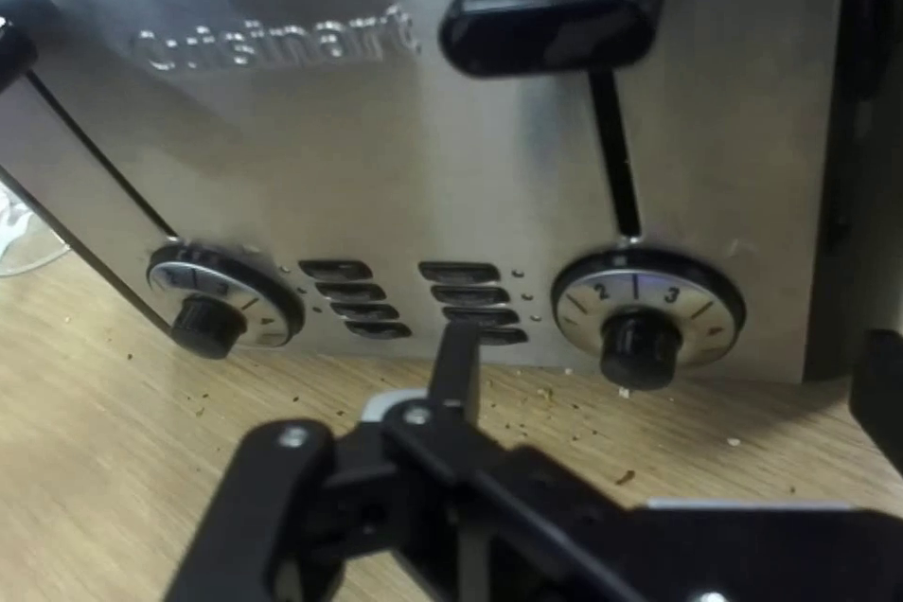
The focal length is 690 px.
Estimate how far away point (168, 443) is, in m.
0.257
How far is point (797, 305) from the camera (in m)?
0.171
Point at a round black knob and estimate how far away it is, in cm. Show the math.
Position in the image: (642, 350)
Edge pixels: (638, 389), (643, 309)
Span in the image = sqrt((643 - 638)^2 + (389 - 309)^2) = 80 px
Actual span ≈ 2.1 cm
Depth = focal length * actual span / span in the image = 690 * 2.1 / 80 = 18.1 cm
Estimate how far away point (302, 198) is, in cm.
18.3
